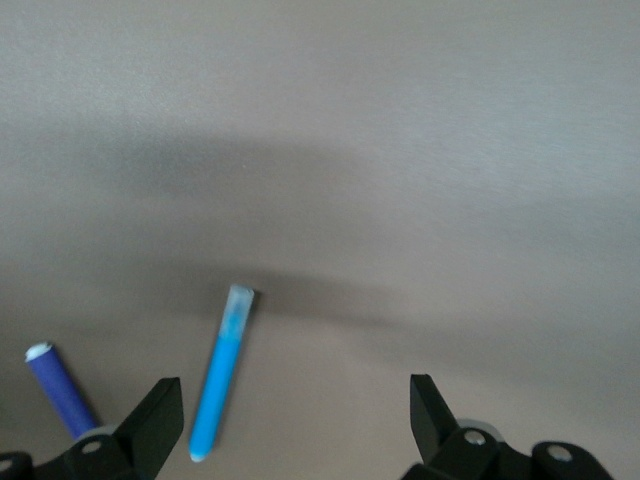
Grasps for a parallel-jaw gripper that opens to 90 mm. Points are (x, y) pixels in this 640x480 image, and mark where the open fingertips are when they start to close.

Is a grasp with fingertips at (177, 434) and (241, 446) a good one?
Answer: No

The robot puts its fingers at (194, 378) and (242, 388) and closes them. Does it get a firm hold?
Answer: Yes

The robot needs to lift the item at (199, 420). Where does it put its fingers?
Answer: [[193, 369], [246, 385]]

